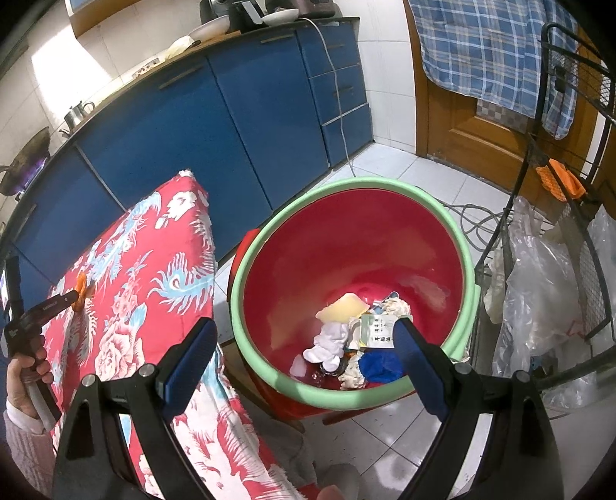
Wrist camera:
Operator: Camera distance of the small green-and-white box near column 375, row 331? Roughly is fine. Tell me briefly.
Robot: The depth is 333 millimetres.
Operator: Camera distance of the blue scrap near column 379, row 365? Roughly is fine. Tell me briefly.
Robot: The depth is 317 millimetres.
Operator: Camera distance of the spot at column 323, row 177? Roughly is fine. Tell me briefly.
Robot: The depth is 1151 millimetres.
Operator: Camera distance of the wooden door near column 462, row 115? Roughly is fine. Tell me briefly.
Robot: The depth is 772 millimetres.
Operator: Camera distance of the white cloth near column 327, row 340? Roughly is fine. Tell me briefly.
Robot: The depth is 333 millimetres.
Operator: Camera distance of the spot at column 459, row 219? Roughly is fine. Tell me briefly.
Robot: The depth is 830 millimetres.
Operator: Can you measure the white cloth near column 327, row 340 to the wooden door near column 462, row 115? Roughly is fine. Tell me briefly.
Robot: Just about 1094 millimetres.
